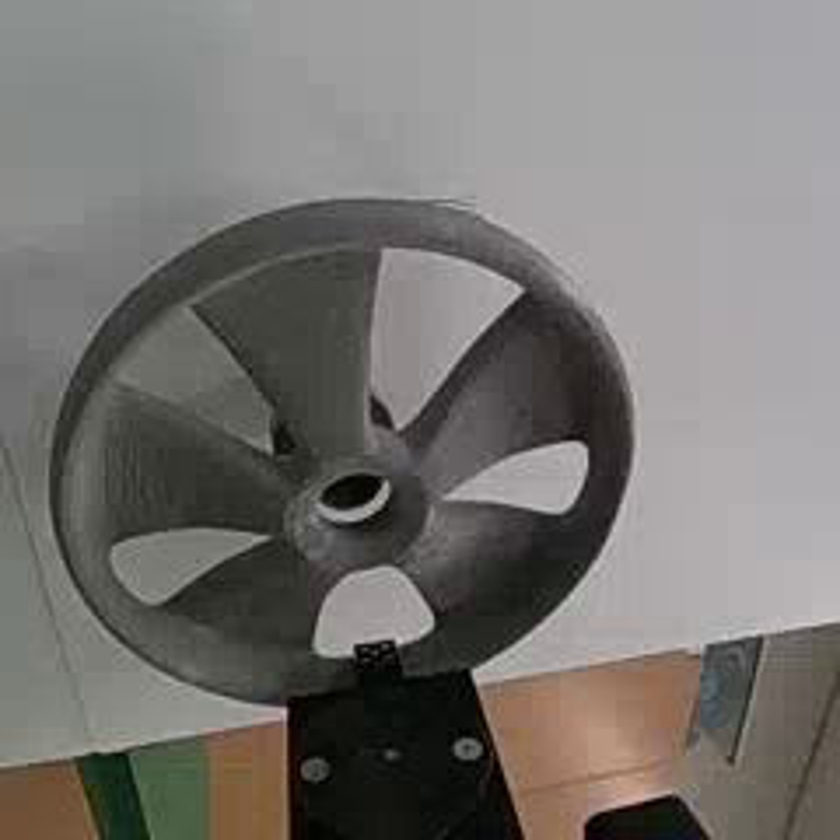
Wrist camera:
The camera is 17.1 in above the table.
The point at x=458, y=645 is 4.5 in above the table.
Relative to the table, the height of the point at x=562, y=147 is 0.0 in.
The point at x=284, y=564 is 3.7 in above the table.
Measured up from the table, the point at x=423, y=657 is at 4.4 in.
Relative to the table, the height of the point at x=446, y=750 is 8.9 in.
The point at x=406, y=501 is 4.5 in above the table.
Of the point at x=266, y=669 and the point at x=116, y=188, the point at x=266, y=669 is higher.
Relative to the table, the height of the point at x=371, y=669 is 4.7 in.
